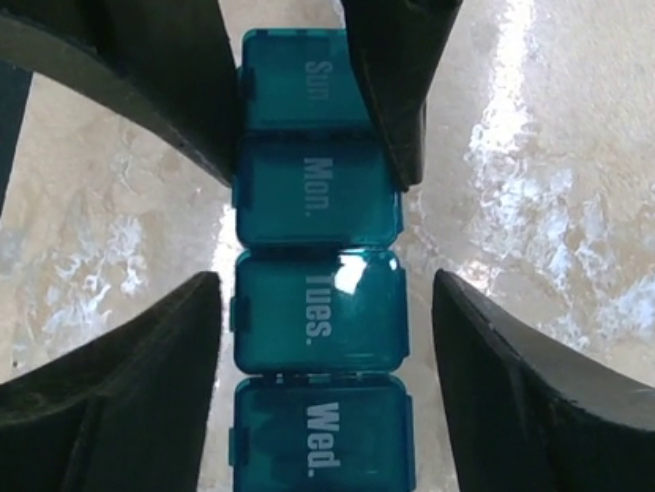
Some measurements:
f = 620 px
(1) Of the point at (368,469) and the point at (27,245), which lies nearer to the camera? Format: JSON
Solution: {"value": "point at (368,469)"}
(2) Of the point at (505,114) and the point at (531,480), which lies nearer to the camera? Format: JSON
Solution: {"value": "point at (531,480)"}
(3) Of the point at (395,166) and the point at (640,164), which lies nearer to the camera? Format: JSON
Solution: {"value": "point at (395,166)"}
(4) Looking at this photo, what's the depth of the point at (276,126) in metres? Format: JSON
Solution: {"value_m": 0.150}
(5) Q: distance between the point at (368,469) and the point at (640,164) in metres? Format: JSON
Solution: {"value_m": 0.152}
(6) How far is the point at (505,114) away from the point at (27,245) in metres? Format: JSON
Solution: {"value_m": 0.187}
(7) Not the pixel distance, the real one: how far is the point at (395,166) from the point at (531,480) in metres? Format: JSON
Solution: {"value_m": 0.077}
